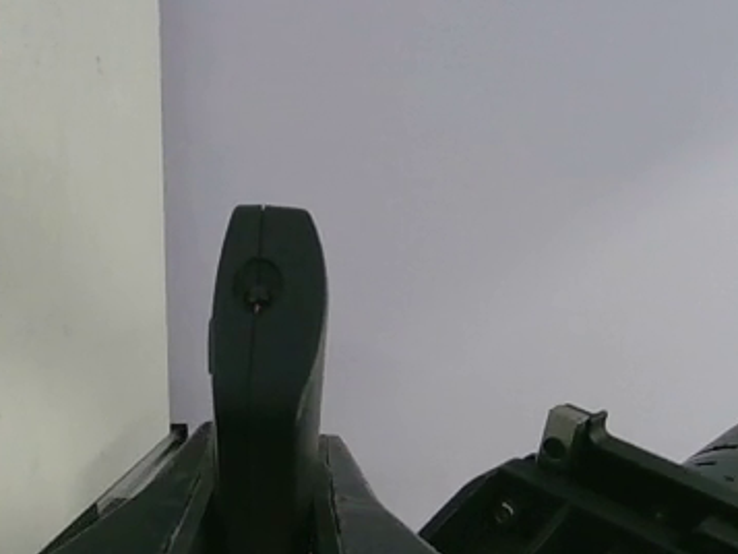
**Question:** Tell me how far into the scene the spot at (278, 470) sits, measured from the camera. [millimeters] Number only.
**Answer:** 87

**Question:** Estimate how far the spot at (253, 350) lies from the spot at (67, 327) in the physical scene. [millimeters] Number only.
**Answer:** 475

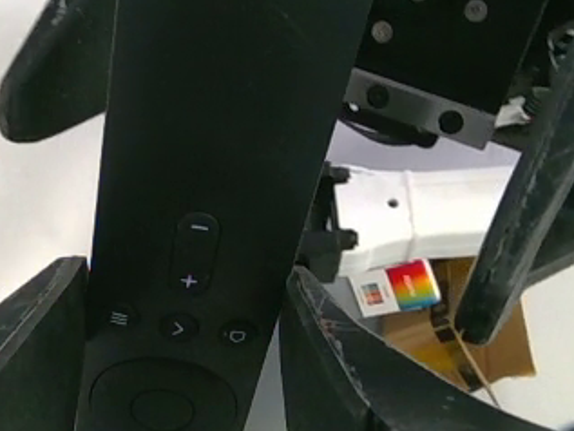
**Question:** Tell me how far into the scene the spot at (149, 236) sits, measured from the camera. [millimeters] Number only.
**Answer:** 130

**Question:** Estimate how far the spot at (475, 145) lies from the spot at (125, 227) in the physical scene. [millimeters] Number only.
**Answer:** 100

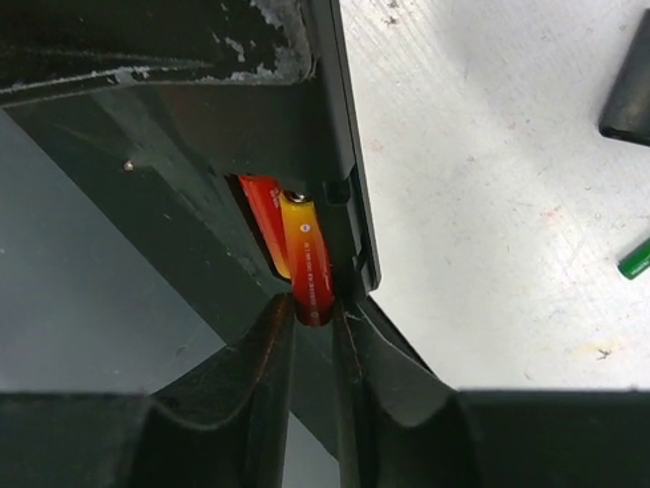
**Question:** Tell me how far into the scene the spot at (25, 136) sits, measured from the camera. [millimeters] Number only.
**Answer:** 369

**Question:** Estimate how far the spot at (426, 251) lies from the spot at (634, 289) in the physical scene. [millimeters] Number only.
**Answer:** 116

